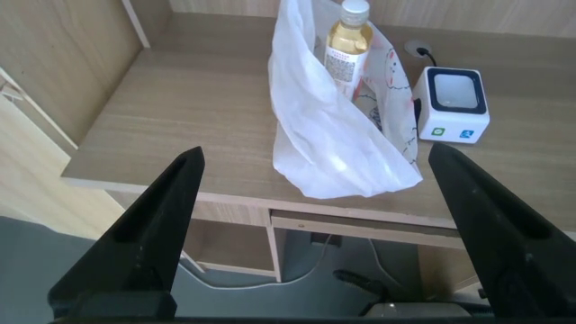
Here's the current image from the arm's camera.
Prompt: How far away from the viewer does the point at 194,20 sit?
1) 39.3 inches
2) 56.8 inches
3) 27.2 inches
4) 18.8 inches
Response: 3

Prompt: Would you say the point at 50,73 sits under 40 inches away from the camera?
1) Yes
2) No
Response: 1

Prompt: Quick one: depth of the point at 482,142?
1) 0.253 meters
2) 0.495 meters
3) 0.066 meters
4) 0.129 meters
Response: 2

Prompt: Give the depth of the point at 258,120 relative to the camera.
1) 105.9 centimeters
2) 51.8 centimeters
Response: 2

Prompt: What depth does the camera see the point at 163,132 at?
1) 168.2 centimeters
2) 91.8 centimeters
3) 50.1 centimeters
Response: 3

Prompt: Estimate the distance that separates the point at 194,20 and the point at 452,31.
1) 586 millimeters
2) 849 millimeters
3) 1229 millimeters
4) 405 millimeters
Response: 1

